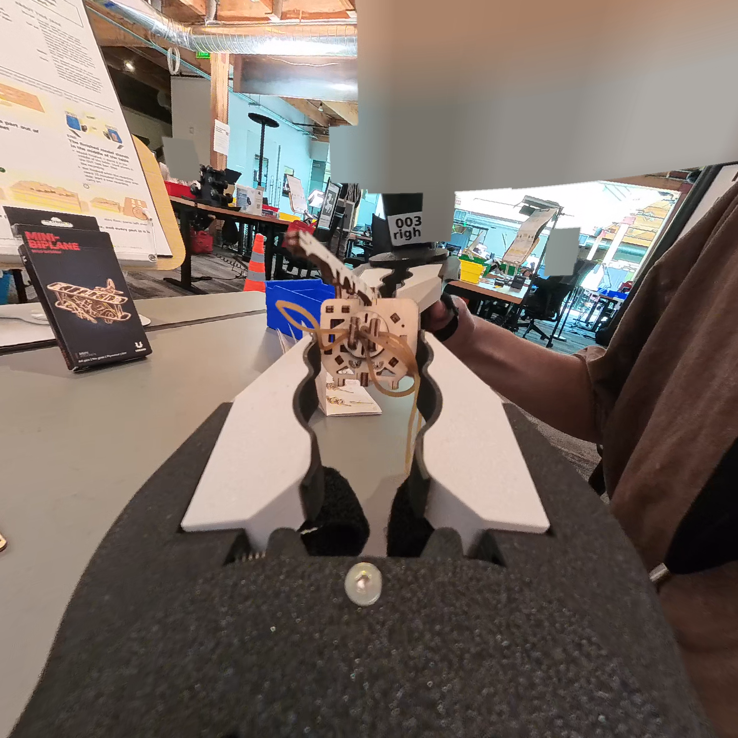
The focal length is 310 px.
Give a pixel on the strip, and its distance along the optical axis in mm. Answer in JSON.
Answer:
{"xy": [327, 259], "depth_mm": 116}

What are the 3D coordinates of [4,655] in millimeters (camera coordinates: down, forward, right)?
(157, 169, -200)

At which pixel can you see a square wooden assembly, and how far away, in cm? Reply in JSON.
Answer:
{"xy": [399, 319], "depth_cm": 13.4}

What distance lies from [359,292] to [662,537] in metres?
0.263

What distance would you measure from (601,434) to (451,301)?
268 millimetres

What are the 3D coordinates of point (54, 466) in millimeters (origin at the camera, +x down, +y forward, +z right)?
(88, 279, -283)

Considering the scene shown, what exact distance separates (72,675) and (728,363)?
30.7 centimetres

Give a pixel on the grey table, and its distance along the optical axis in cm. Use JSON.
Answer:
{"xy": [120, 419], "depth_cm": 34.9}

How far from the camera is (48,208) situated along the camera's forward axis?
0.428 meters

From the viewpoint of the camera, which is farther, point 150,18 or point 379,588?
point 150,18

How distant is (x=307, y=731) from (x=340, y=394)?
0.470 metres

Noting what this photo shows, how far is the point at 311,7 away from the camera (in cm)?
380.3

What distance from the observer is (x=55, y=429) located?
0.316 m

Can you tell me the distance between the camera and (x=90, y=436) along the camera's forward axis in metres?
0.319

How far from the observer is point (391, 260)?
0.268 m

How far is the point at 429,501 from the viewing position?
0.072 meters

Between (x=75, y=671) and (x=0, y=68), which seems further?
(x=0, y=68)

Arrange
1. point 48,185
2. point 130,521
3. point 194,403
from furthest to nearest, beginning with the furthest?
1. point 48,185
2. point 194,403
3. point 130,521

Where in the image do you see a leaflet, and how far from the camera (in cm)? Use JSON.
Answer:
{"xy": [347, 403], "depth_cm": 48.1}

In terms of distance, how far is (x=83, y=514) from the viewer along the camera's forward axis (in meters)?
0.246

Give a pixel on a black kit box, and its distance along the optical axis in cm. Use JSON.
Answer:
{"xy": [85, 295], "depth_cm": 41.5}

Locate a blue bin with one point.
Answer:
(295, 295)

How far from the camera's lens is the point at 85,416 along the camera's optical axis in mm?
341
